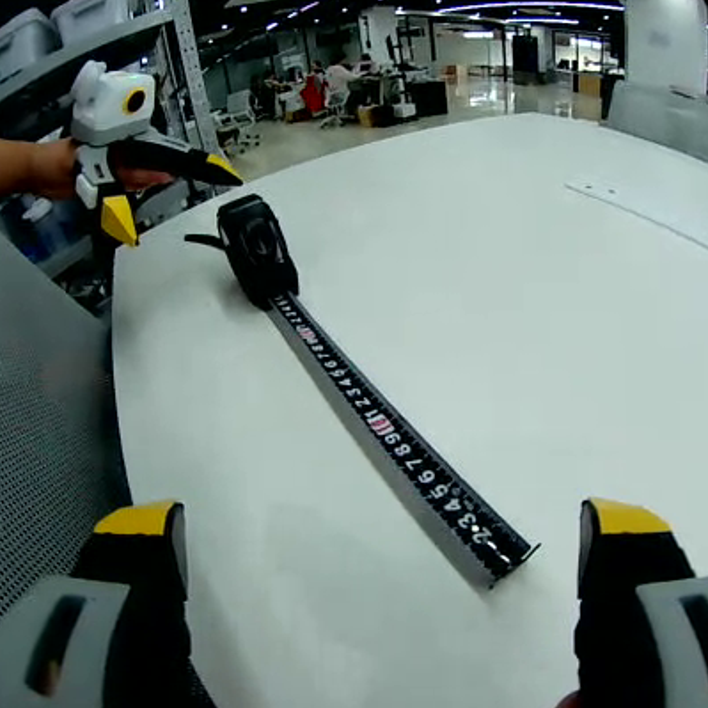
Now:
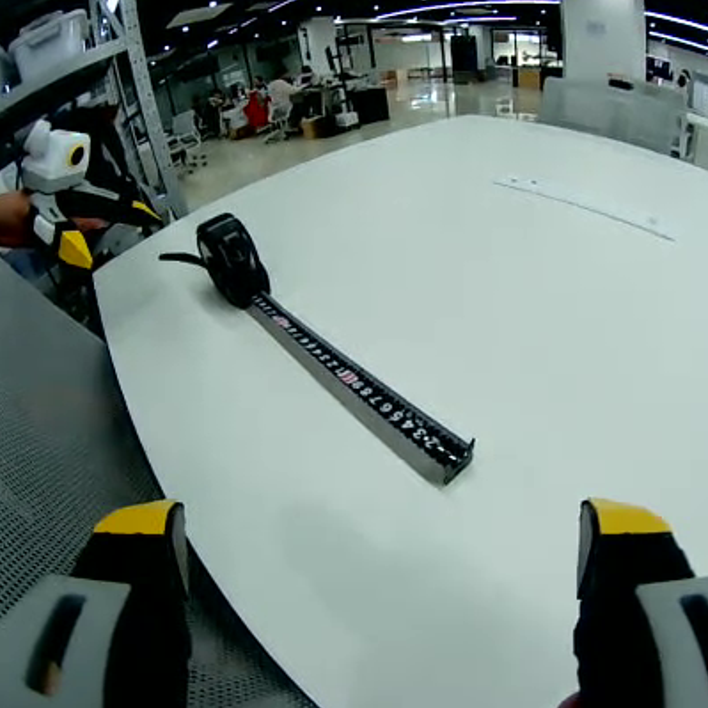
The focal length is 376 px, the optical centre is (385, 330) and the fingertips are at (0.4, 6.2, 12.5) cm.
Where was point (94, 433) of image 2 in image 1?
[75, 431]
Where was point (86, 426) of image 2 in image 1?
[68, 422]
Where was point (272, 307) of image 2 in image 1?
[297, 314]
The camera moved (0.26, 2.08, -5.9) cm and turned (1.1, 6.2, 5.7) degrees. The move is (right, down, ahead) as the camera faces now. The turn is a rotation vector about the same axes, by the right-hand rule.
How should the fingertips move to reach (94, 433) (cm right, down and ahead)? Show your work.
In image 1: (75, 431)
Lens distortion: too large to triangulate
Depth ≈ 22.7 cm
Right of the camera ≈ -23.4 cm
Down from the camera ≈ 8.3 cm
From the fingertips = (right, down, depth) - fingertips = (-23.4, 8.3, 22.7) - (0.4, 6.2, 12.5) = (-23.8, 2.1, 10.2) cm
Between the fingers? no
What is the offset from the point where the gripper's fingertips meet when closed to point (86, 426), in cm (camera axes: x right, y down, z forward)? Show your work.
In image 1: (68, 422)
Lens distortion: too large to triangulate
Depth ≈ 22.2 cm
Right of the camera ≈ -23.9 cm
Down from the camera ≈ 7.7 cm
From the fingertips = (right, down, depth) - fingertips = (-23.9, 7.7, 22.2) - (0.4, 6.2, 12.5) = (-24.3, 1.5, 9.7) cm
Between the fingers? no
